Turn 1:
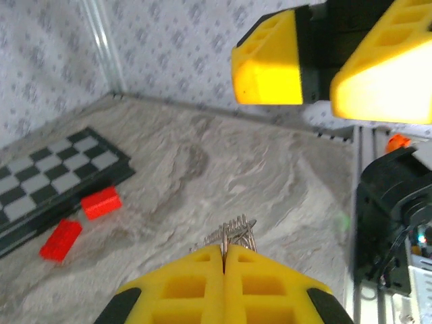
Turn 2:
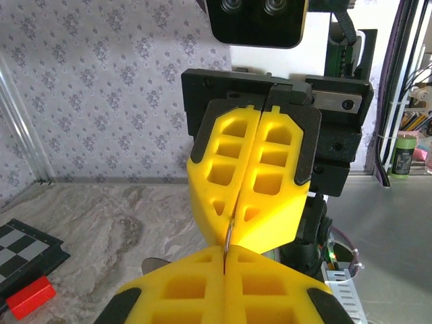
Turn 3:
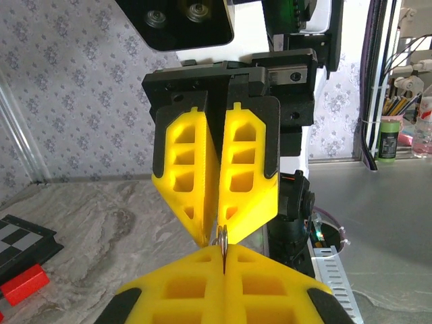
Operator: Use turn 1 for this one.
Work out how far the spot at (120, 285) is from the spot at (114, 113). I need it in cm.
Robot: approx. 49.8 centimeters
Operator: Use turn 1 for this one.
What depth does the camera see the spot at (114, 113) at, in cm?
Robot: approx. 73.6 centimeters
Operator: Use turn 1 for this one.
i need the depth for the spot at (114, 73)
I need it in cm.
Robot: approx. 84.2 centimeters
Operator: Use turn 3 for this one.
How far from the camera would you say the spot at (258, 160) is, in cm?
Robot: approx. 11.6 centimeters
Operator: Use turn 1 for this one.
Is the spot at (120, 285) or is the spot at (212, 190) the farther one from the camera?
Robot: the spot at (212, 190)
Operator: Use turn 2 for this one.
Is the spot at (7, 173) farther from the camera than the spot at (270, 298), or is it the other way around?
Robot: the spot at (7, 173)
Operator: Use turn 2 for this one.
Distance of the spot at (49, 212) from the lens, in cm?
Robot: approx. 67.4 centimeters
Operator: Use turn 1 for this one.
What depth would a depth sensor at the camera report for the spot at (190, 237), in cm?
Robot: approx. 43.4 centimeters
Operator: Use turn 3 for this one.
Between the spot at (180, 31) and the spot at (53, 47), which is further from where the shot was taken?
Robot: the spot at (53, 47)
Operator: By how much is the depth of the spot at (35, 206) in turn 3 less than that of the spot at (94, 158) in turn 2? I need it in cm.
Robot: 12.8 centimeters
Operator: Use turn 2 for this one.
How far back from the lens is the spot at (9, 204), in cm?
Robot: approx. 73.3 centimeters
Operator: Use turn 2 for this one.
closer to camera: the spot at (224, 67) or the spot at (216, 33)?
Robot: the spot at (216, 33)
